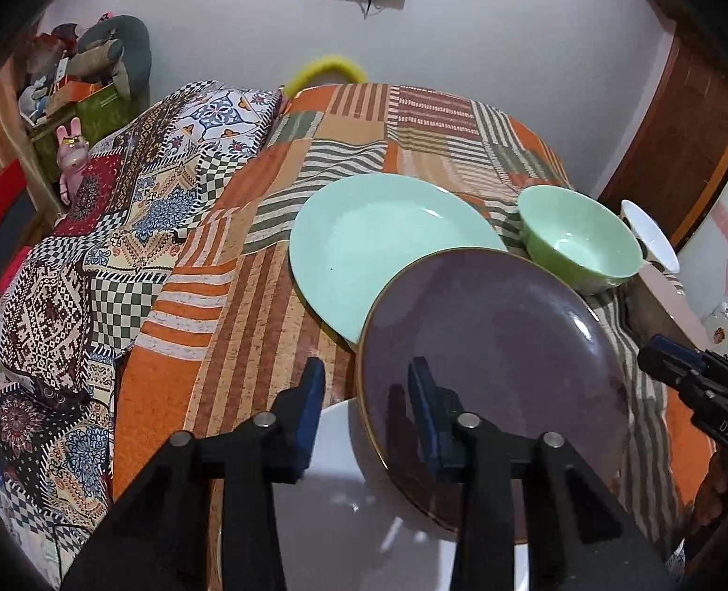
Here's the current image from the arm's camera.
- depth reading for point (x=156, y=395): 6.3 inches
- farther target (point (x=178, y=409), point (x=225, y=257)): point (x=225, y=257)
- depth gap point (x=304, y=152) vs point (x=160, y=418): 9.5 inches
- depth at point (x=586, y=271): 6.8 inches
- camera range to point (x=554, y=199): 10.0 inches
